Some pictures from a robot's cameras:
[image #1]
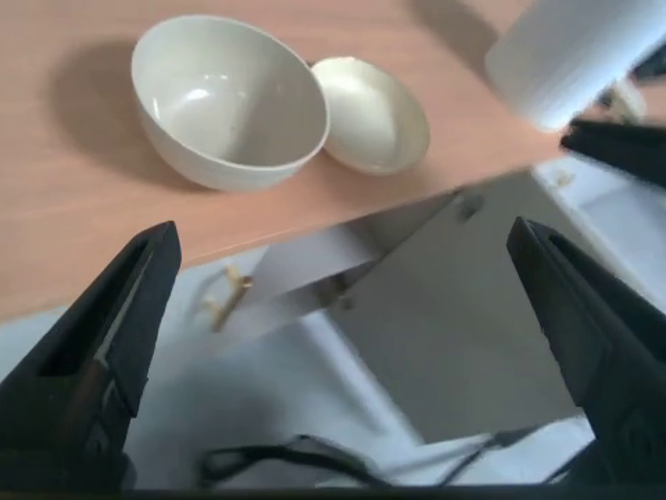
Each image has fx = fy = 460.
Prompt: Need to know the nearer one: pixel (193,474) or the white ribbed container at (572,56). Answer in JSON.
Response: {"result": "white ribbed container at (572,56)"}

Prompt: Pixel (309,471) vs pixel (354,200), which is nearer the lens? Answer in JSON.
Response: {"result": "pixel (354,200)"}

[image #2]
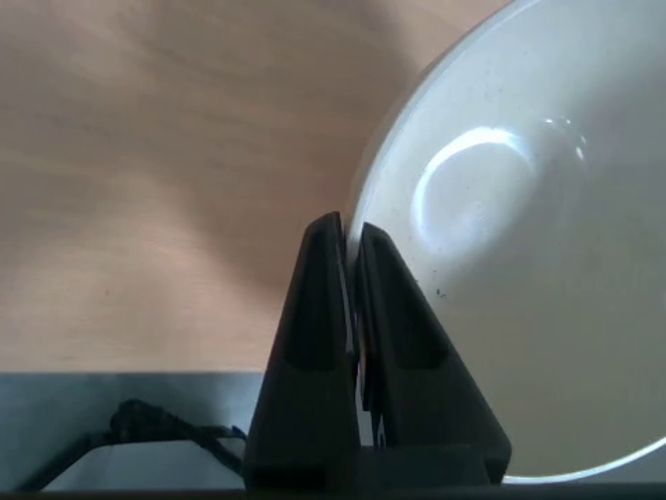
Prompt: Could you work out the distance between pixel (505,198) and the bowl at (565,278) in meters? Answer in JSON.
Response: {"result_m": 0.044}

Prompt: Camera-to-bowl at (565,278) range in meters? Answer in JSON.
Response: {"result_m": 0.189}

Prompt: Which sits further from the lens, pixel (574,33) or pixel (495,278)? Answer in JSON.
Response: {"result": "pixel (495,278)"}

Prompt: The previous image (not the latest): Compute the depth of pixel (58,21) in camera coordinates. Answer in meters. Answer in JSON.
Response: {"result_m": 0.347}

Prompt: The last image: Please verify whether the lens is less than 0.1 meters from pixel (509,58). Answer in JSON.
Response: {"result": false}

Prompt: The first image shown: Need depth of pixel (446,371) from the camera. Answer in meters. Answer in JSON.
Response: {"result_m": 0.844}

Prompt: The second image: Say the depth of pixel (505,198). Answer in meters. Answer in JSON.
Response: {"result_m": 0.179}

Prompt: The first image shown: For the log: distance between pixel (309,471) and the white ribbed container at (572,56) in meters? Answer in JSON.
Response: {"result_m": 0.714}

